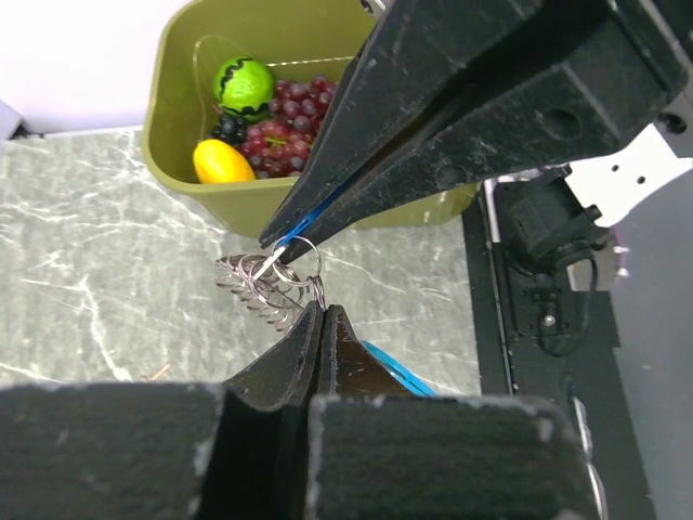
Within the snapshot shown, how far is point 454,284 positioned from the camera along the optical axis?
1.705ft

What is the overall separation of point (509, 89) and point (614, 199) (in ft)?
1.108

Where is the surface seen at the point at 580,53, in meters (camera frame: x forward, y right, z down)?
(0.069, 0.039, -0.035)

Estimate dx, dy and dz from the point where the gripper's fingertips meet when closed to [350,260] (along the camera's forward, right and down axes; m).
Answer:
(0.394, 0.012, -0.020)

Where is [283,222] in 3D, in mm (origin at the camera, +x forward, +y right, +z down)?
(143, -21, -13)

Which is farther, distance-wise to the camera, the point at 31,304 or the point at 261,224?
the point at 31,304

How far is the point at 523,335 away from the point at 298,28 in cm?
47.1

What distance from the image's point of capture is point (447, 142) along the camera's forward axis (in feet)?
0.329

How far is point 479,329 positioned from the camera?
498 millimetres

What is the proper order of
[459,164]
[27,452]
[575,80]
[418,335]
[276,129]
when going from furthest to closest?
[276,129] > [418,335] > [459,164] > [575,80] > [27,452]

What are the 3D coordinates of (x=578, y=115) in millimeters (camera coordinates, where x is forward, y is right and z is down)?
(75, 42, -26)

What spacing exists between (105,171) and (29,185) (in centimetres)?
11.9

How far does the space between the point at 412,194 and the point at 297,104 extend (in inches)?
17.71

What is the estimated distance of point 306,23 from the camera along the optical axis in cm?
53.7

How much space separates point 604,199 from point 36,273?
0.691 m

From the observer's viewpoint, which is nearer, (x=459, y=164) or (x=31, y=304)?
(x=459, y=164)

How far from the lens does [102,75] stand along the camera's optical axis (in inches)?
24.29

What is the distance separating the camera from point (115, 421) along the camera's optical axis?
0.032 metres

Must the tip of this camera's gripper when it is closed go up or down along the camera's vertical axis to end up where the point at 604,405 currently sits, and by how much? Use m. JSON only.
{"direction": "down", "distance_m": 0.136}

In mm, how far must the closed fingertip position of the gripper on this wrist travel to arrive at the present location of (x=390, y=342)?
366

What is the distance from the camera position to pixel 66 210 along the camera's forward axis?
0.613 metres

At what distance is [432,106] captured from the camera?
0.101m

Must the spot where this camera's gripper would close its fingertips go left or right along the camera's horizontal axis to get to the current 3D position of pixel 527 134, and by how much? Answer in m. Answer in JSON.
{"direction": "right", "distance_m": 0.043}

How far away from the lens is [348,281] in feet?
1.751

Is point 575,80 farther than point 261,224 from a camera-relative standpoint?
No

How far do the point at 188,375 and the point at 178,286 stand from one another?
0.385 ft

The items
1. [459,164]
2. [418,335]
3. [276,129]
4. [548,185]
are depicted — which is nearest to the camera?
[459,164]
